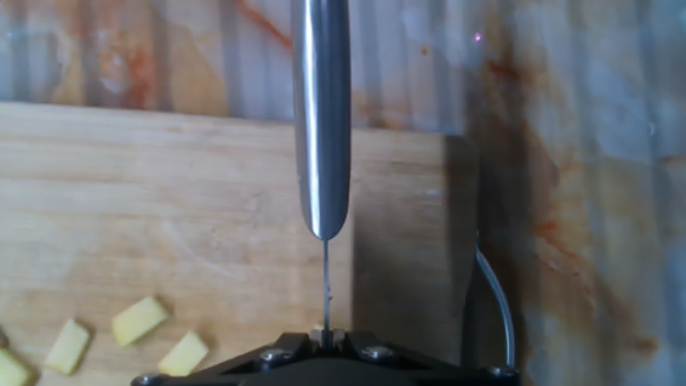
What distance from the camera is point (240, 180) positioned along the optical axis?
0.29m

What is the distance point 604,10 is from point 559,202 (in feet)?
0.37

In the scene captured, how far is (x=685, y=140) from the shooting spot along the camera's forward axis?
0.32m

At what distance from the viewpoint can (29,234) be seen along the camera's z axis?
291mm

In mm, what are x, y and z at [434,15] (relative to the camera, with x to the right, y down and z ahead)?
(53, -102, 316)

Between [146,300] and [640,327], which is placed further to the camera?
[640,327]

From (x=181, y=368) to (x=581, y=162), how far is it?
0.814ft

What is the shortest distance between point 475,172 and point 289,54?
125mm

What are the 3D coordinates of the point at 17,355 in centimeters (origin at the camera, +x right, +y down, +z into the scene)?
(-17.1, 8.5, 28.9)

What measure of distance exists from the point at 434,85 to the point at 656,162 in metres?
0.13

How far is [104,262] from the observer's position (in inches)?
11.46

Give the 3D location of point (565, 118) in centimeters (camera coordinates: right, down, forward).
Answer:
(12.8, -4.3, 31.6)

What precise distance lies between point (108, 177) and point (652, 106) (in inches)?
12.09

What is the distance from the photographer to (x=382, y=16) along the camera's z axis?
1.034 feet

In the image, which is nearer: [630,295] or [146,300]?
[146,300]

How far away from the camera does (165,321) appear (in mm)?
291

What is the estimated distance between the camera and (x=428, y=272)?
295 millimetres

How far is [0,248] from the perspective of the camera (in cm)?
29.0

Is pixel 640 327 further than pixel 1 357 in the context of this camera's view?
Yes

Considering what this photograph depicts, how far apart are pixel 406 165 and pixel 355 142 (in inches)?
1.19

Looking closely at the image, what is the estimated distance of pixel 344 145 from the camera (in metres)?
0.15
